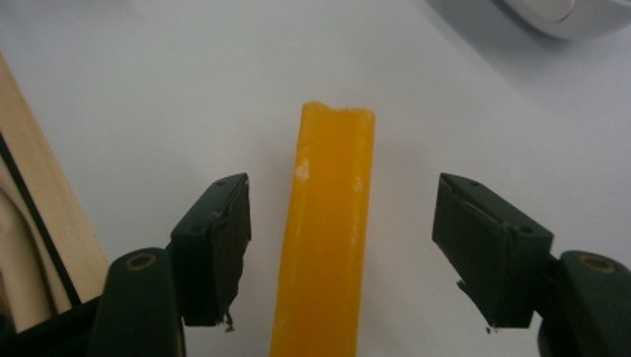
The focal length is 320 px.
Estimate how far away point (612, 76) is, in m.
0.20
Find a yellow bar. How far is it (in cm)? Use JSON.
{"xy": [328, 229], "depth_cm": 11.2}
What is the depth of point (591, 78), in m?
0.20
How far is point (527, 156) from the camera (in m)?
0.18
